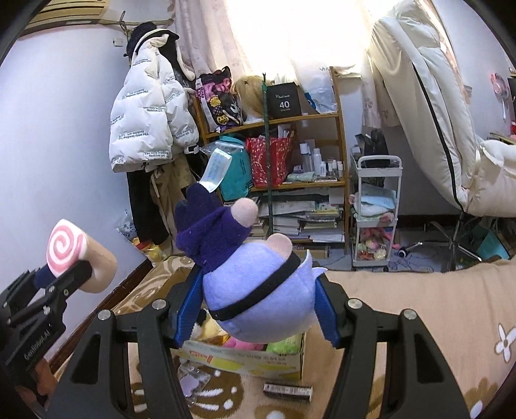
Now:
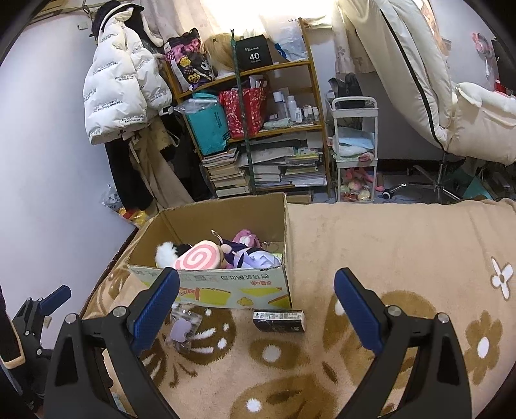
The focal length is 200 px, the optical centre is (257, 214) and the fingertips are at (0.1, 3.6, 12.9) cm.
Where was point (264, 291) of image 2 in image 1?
[278, 368]
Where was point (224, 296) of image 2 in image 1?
[237, 366]
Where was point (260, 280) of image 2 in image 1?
[276, 361]
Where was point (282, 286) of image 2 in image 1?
[296, 366]
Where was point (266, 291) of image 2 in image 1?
[280, 368]
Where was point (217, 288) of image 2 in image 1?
[231, 360]
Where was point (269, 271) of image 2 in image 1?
[287, 356]
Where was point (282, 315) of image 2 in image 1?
[292, 389]
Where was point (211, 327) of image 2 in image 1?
[218, 388]
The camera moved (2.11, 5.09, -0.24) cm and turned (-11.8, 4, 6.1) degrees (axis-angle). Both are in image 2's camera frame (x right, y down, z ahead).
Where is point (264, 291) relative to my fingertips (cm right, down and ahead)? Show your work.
Match in image 1: (278, 368)
Lens distortion: too large to triangulate
Estimated depth ≈ 23.4 cm
Right of the camera ≈ 1.0 cm
Down from the camera ≈ 9.6 cm
Offset = (right, down, depth) - fingertips = (1.0, 9.6, 23.4) - (0.1, 3.6, 12.9) = (0.9, 6.0, 10.5) cm
If I closed now, would that point be between the fingertips? no
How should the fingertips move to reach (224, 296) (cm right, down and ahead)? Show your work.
Match in image 1: (237, 366)
Lens distortion: too large to triangulate
Estimated depth ≈ 25.7 cm
Right of the camera ≈ -4.5 cm
Down from the camera ≈ 11.4 cm
Offset = (right, down, depth) - fingertips = (-4.5, 11.4, 25.7) - (0.1, 3.6, 12.9) = (-4.6, 7.8, 12.8) cm
If I closed now, would that point be between the fingertips? no
